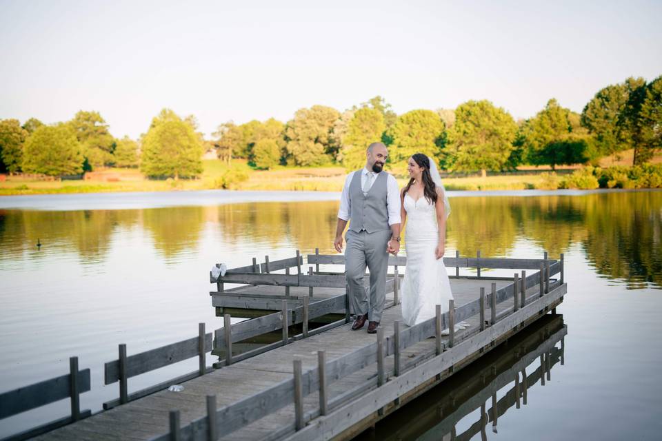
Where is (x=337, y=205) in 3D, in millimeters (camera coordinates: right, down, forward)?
(568, -1286, 61562)

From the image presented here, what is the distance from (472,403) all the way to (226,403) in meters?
3.99

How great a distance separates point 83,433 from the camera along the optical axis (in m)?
6.44

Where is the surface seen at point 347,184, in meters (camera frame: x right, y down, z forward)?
(0.22, -0.47, 9.13)

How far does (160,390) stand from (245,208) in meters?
50.8

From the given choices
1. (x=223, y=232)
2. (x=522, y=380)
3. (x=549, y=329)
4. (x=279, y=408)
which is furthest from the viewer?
(x=223, y=232)

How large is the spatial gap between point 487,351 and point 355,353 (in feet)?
17.7

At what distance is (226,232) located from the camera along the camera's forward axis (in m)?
35.7

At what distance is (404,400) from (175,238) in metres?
26.0

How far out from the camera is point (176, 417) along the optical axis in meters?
4.91

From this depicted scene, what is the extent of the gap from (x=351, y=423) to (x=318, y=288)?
9.27m

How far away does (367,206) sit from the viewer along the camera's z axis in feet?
29.2

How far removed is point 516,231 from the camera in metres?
33.1

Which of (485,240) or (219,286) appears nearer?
(219,286)

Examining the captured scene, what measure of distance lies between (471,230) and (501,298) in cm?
2306

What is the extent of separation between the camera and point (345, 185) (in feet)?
29.8

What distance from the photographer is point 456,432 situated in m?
8.71

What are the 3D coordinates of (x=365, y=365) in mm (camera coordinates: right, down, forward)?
(355, 1509, 7379)

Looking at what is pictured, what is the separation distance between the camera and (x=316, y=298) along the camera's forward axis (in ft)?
47.4

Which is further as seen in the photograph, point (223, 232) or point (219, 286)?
point (223, 232)

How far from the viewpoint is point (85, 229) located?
1538 inches

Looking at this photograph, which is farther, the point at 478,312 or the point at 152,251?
the point at 152,251

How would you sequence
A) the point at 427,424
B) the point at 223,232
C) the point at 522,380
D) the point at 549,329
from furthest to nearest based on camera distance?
the point at 223,232, the point at 549,329, the point at 522,380, the point at 427,424
